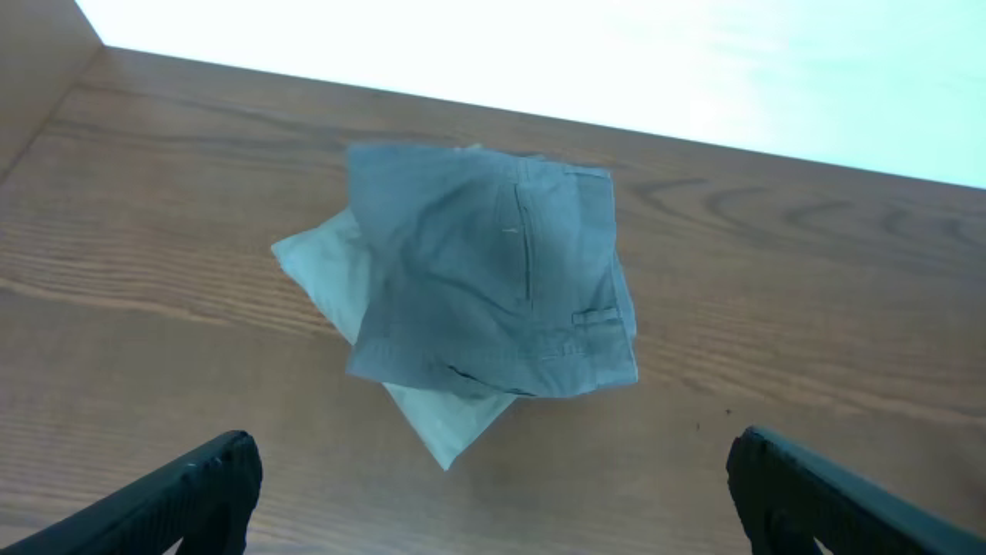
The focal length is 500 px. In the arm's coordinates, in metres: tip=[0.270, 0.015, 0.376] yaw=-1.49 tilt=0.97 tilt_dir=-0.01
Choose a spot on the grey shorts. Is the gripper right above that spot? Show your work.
Grey shorts: pixel (498, 315)
Where the gripper would land: (437, 531)
Offset right in the picture ≈ 0.038 m
Offset up in the picture ≈ 0.164 m
Picture right, in the arm's axes = (cos(yaw), sin(yaw)) = (cos(-1.49), sin(-1.49)) = (0.081, -0.997)
Picture up, in the arm's axes = (-sin(yaw), cos(yaw)) = (0.997, 0.081)
Move = offset right * picture right + offset up * picture up = 0.038 * (0.081, -0.997) + 0.164 * (0.997, 0.081) = (0.167, -0.025) m
Goal = tip + move = (0.270, 0.015) + (0.167, -0.025) = (0.437, -0.010) m
Distance to move = sqrt(0.167^2 + (-0.025)^2) = 0.169 m
Lined up (within 0.02 m)? 0.169 >= 0.02, so no
